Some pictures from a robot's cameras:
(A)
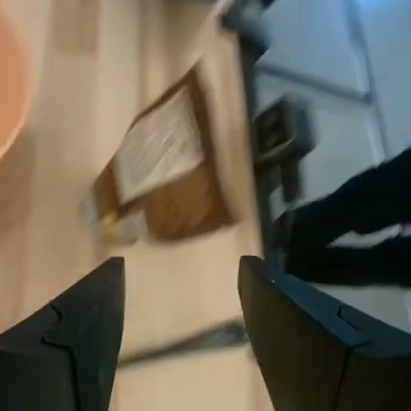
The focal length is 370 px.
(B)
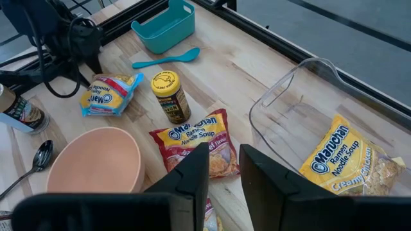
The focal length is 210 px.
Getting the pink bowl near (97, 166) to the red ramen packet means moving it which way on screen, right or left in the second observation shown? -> right
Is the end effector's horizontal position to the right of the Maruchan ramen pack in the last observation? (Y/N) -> N
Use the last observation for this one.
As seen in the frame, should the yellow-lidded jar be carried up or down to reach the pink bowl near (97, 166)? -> down
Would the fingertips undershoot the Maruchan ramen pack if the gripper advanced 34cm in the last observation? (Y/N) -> N
